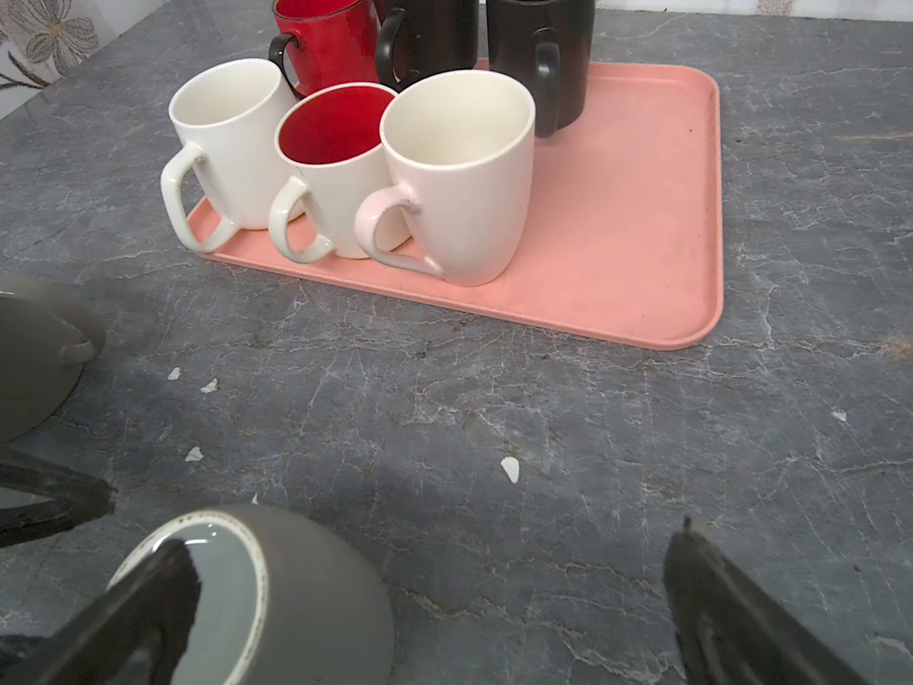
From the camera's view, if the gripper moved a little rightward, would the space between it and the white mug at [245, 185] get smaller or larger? Larger.
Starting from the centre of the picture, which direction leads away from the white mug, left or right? Right.
